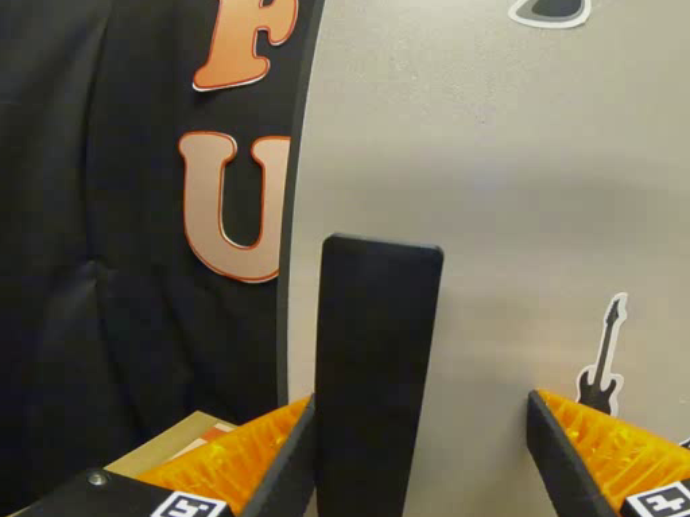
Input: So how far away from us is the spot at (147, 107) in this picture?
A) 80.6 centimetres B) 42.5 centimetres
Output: A) 80.6 centimetres
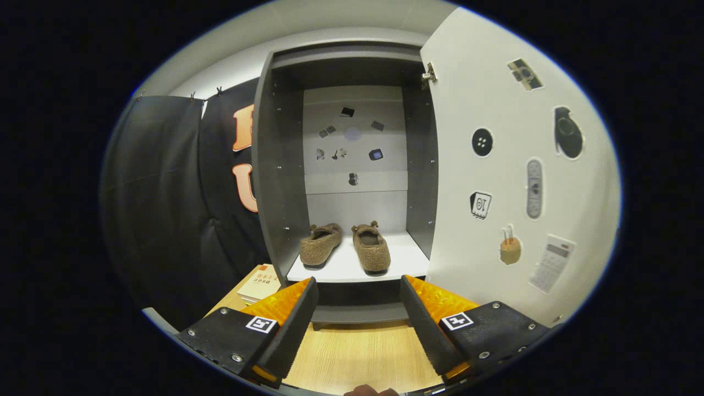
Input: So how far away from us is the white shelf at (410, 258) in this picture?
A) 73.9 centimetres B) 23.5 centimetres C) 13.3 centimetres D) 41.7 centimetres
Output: D) 41.7 centimetres
